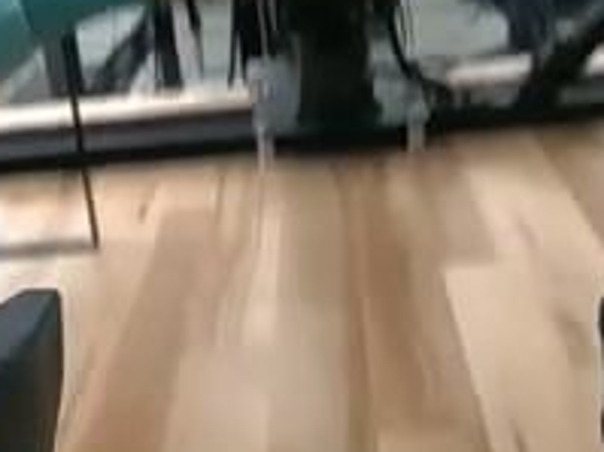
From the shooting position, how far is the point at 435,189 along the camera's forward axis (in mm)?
648

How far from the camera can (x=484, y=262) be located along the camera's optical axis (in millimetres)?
546

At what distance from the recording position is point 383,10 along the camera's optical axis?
0.72m

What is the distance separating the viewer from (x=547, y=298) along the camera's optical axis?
1.654 feet

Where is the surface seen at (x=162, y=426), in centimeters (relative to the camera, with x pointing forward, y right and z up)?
(43.6, -6.2, -8.8)

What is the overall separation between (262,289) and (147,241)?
111 mm

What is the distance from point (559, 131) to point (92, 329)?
0.38 m

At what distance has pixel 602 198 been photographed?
0.61 meters

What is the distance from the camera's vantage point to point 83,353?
498mm

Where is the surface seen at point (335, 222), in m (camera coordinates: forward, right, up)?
(0.613, 0.020, 0.002)

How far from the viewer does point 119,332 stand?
0.51m

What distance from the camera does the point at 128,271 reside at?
578mm

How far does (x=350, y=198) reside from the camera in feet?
2.12

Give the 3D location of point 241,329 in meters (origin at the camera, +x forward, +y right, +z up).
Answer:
(0.505, -0.032, -0.052)
